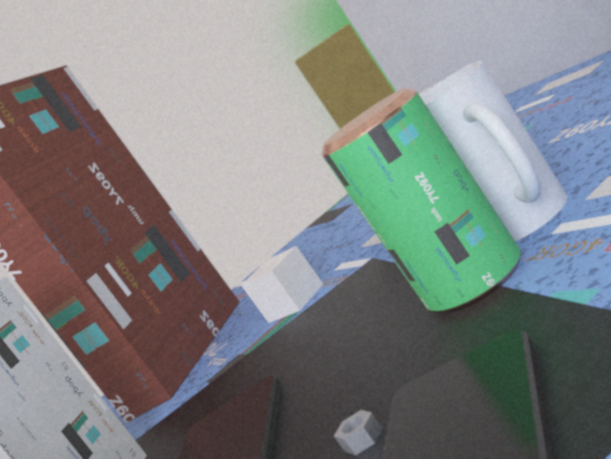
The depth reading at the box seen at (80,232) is 689 mm.
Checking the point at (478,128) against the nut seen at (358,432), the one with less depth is the nut seen at (358,432).
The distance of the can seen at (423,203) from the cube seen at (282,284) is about 260 mm.
